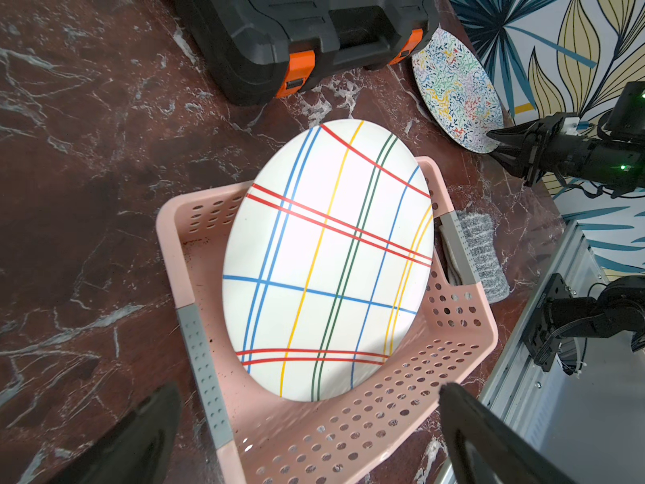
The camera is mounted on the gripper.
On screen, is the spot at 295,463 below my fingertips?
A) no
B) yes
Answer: B
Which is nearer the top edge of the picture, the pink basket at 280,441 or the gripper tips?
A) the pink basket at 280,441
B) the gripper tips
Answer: B
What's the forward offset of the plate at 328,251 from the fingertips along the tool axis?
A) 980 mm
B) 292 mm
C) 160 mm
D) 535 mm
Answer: C
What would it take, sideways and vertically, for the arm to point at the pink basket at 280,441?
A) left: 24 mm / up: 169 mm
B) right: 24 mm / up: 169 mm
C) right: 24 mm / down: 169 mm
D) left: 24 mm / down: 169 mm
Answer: D
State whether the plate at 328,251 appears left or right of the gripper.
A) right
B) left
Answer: A
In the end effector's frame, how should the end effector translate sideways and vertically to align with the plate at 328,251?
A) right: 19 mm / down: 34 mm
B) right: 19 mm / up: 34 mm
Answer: A
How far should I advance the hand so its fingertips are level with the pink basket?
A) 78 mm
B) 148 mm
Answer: A
